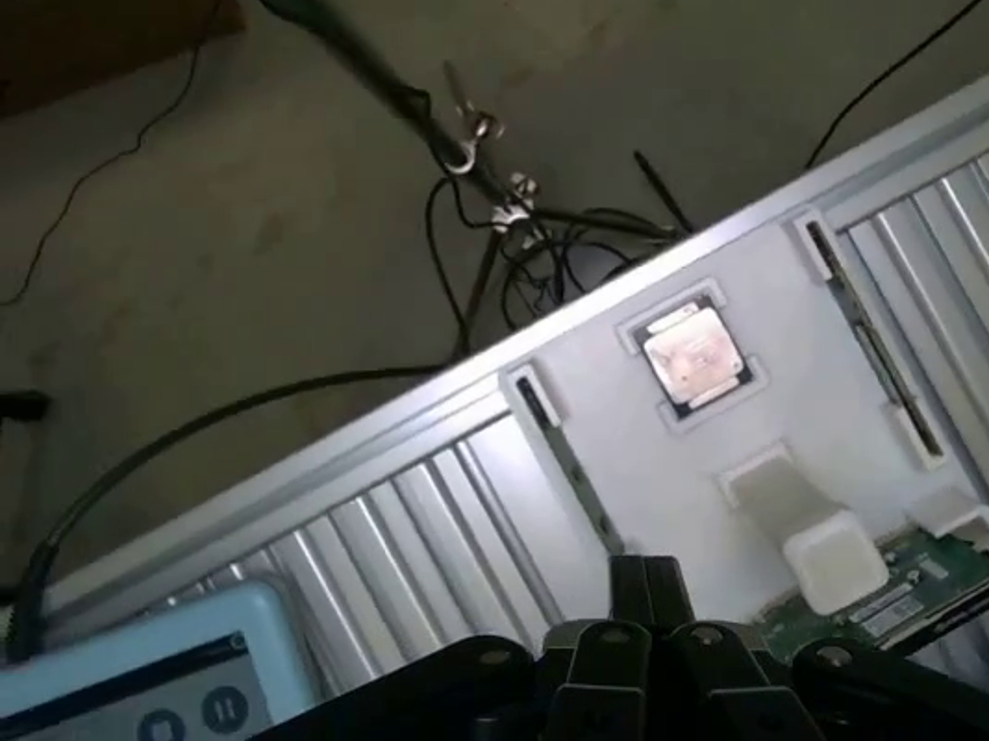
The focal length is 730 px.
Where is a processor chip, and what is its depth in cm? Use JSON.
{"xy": [689, 347], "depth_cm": 37.8}
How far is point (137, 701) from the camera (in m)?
0.369
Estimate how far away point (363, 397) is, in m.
1.243
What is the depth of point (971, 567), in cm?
32.4
